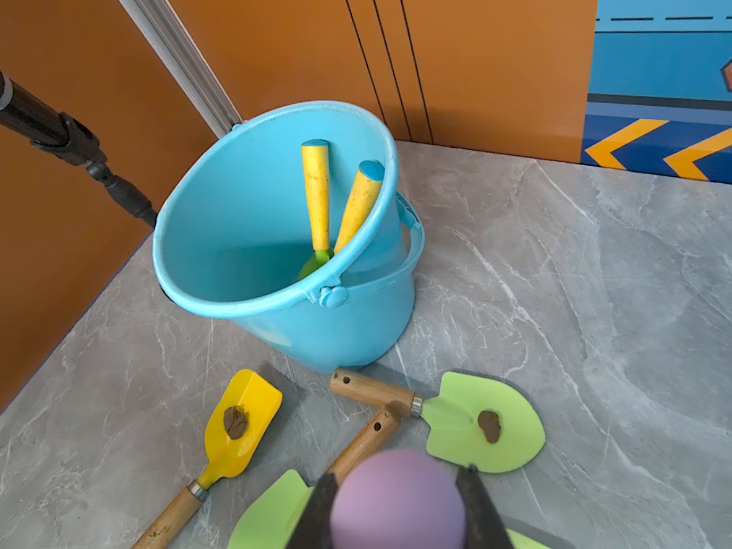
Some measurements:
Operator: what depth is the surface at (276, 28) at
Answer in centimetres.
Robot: roughly 56.6 cm
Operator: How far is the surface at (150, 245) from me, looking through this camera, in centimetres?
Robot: roughly 65.3 cm
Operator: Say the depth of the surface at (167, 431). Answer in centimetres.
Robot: roughly 47.1 cm
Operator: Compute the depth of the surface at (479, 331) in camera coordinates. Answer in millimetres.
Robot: roughly 409 mm
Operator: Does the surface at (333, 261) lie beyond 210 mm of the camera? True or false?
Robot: true
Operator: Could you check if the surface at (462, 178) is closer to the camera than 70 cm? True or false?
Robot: true
